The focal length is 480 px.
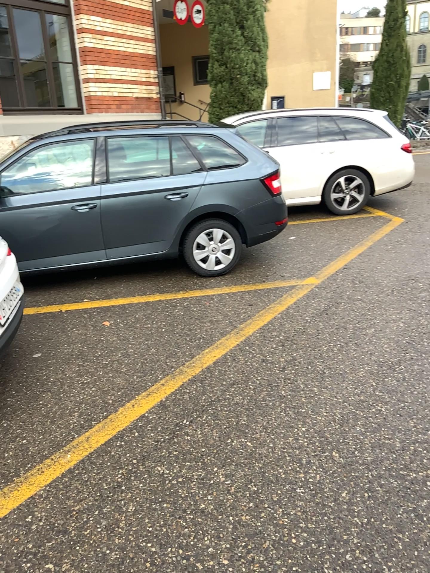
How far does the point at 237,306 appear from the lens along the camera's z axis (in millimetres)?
3986

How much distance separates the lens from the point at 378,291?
162 inches

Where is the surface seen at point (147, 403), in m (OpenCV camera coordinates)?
(-0.37, 0.69, 2.68)

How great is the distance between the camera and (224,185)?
450cm

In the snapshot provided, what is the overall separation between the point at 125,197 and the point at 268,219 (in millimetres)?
1447

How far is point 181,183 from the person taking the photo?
446cm

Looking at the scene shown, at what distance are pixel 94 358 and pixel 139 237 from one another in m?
1.52

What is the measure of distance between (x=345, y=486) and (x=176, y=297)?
2427mm

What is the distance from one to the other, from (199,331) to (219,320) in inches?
9.5

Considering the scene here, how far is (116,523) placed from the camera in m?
1.93

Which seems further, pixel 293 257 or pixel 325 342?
pixel 293 257

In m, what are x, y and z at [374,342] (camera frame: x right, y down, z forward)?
(1.11, 0.43, 3.31)

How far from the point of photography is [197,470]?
220 cm

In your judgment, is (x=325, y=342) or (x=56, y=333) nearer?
(x=325, y=342)

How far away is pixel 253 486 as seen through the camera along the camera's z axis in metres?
2.10

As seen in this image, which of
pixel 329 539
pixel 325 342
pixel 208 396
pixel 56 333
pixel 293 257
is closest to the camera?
pixel 329 539

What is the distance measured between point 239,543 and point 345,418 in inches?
37.6

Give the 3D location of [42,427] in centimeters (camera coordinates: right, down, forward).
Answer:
(-92, 79, 256)

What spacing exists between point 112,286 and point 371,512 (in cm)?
320

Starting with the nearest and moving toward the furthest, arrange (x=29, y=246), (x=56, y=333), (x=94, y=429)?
(x=94, y=429) < (x=56, y=333) < (x=29, y=246)

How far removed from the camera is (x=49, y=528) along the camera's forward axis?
6.30ft

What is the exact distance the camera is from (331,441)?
2355 mm

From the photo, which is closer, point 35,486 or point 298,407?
point 35,486
